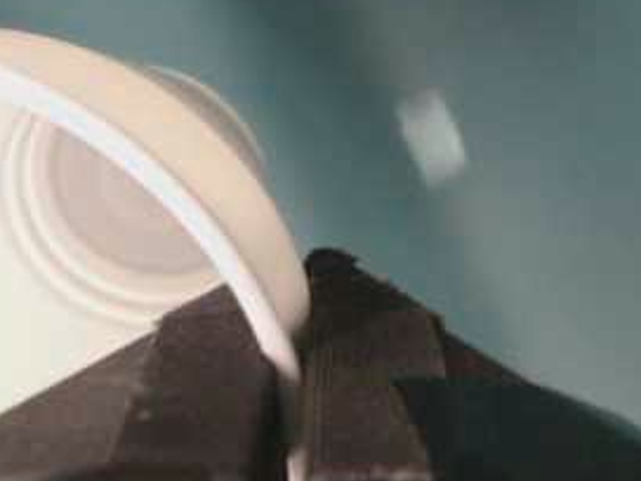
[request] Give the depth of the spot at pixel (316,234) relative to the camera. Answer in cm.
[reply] 38.4
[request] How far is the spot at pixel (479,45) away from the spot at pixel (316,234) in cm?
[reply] 6.4
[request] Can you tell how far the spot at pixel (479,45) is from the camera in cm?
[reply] 36.3
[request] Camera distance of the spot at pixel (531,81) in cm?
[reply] 36.4
